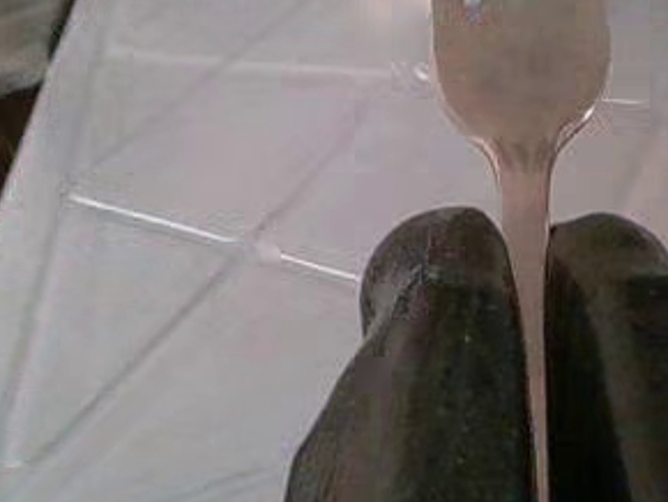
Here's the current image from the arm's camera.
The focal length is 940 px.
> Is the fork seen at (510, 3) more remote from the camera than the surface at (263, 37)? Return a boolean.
false
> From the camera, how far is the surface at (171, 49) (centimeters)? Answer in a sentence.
The z-distance from the camera to the surface at (171, 49) is 45.8 centimeters.
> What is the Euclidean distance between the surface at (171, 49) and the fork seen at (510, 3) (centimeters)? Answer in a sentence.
In the real scene, the surface at (171, 49) and the fork seen at (510, 3) are separated by 36.4 centimeters, point to point.
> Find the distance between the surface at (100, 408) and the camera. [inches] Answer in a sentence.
Looking through the camera, the surface at (100, 408) is about 9.3 inches away.
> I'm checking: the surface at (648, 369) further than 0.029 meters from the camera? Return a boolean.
true
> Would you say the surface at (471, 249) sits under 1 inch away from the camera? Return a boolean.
false
